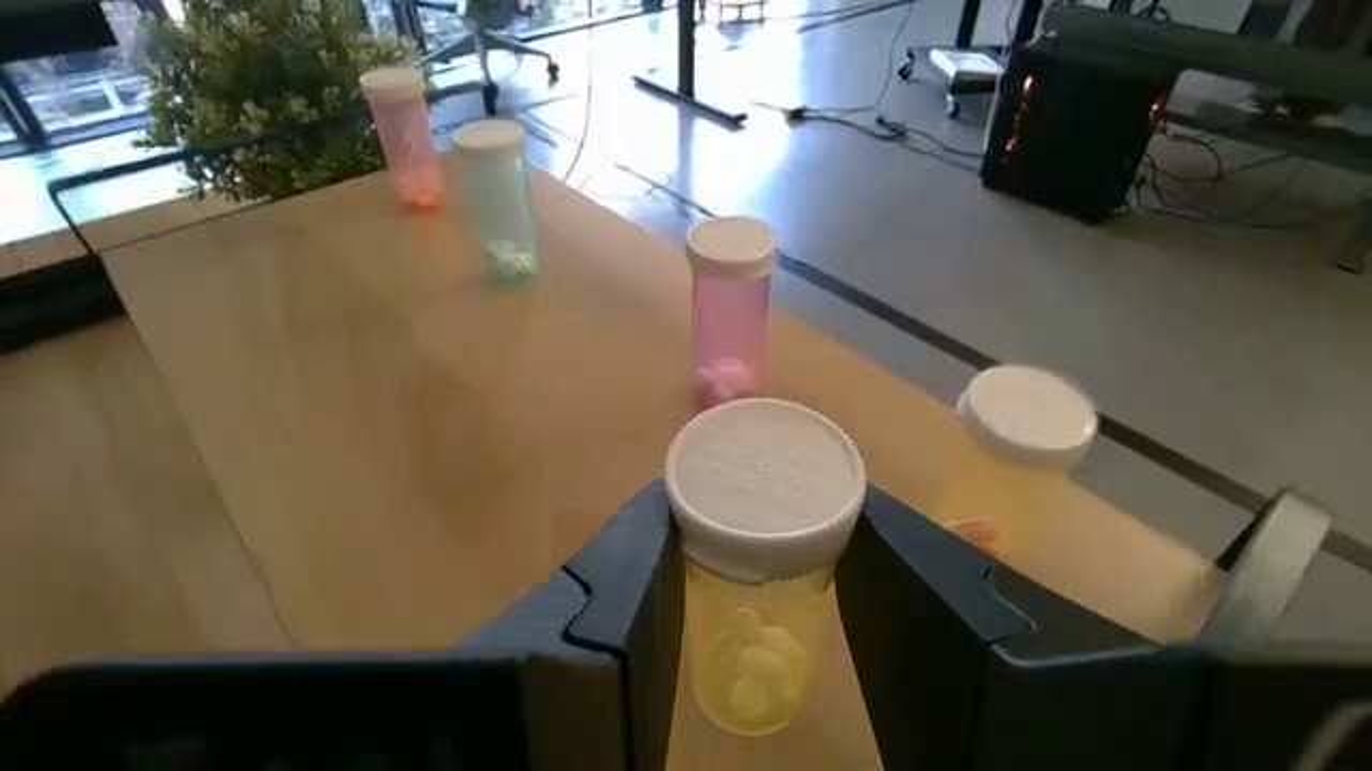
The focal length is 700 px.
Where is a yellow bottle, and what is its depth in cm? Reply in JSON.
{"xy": [1025, 414], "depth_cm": 14.3}
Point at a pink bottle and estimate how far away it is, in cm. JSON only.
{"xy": [732, 245], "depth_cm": 19.5}
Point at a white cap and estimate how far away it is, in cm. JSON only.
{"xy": [764, 461], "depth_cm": 9.1}
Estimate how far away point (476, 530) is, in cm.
19.6
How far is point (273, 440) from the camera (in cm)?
22.1
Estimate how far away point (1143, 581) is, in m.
0.185
